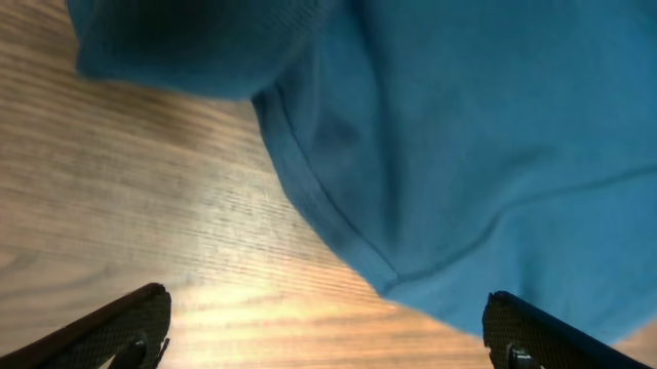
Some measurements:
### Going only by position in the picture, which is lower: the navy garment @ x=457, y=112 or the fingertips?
the fingertips

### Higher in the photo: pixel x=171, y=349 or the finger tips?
the finger tips

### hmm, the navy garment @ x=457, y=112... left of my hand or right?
right

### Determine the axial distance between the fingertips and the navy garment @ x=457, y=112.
about 2.7 inches

